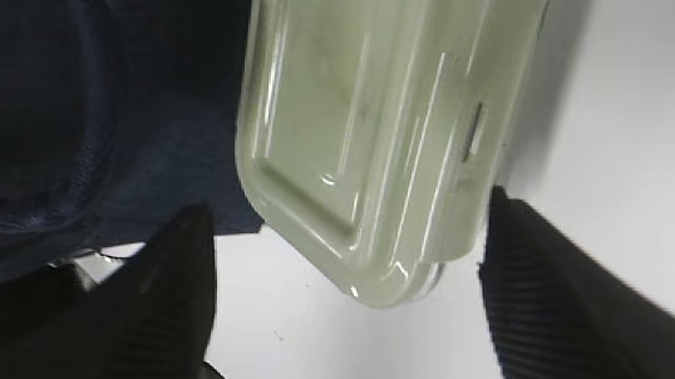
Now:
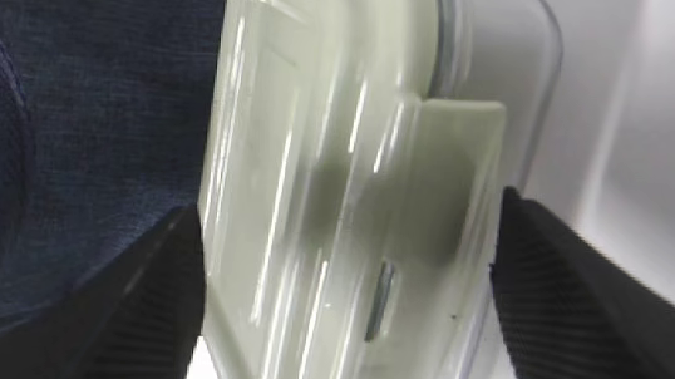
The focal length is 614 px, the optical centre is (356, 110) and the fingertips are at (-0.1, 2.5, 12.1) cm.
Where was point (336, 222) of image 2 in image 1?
[434, 81]
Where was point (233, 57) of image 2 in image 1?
out of view
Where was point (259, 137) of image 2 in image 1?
[327, 30]
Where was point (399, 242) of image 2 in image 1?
[486, 86]
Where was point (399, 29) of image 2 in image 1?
out of view
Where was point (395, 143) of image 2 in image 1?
[490, 11]
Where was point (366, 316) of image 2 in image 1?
[462, 144]
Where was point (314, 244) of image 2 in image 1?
[414, 101]
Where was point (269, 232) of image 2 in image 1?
[350, 106]
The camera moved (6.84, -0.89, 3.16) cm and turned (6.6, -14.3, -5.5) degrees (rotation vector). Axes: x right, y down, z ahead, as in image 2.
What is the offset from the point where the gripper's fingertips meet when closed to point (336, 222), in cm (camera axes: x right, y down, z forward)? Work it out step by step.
Match in image 1: (434, 81)
Lens distortion: small
With the camera's turn undone = (434, 81) rotated by (-6.6, 14.3, 5.5) degrees = (598, 168)
Parallax in x = 598 - 336 = 262 px
Pixels from centre = 598 - 356 = 242 px
Depth = (focal length * move right - pixels from centre * move ahead) / parallax = (614 * 6.84 - 242 * 3.16) / 262 = (4199.76 - 764.72) / 262 = 3435.04 / 262 = 13.1 cm
Right of the camera = (x - centre x) * depth / focal length = (336 - 356) * 13.1 / 614 = -0.4 cm
Down from the camera = (y - centre y) * depth / focal length = (222 - 110) * 13.1 / 614 = 2.4 cm
From the fingertips = (right, down, depth) - fingertips = (-0.4, 2.4, 13.1) - (-0.1, 2.5, 12.1) = (-0.3, -0.1, 1.0) cm
If I closed now, would that point be between the fingertips? maybe
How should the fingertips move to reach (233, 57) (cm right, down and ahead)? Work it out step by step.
Match in image 1: out of view, so can't triangulate
Estimated depth ~ 17.9 cm
Right of the camera = (x - centre x) * depth / focal length = (233 - 356) * 17.9 / 614 = -3.6 cm
Down from the camera = (y - centre y) * depth / focal length = (57 - 110) * 17.9 / 614 = -1.5 cm
From the fingertips = (right, down, depth) - fingertips = (-3.6, -1.5, 17.9) - (-0.1, 2.5, 12.1) = (-3.5, -4.0, 5.8) cm
If I closed now, would that point be between the fingertips? no
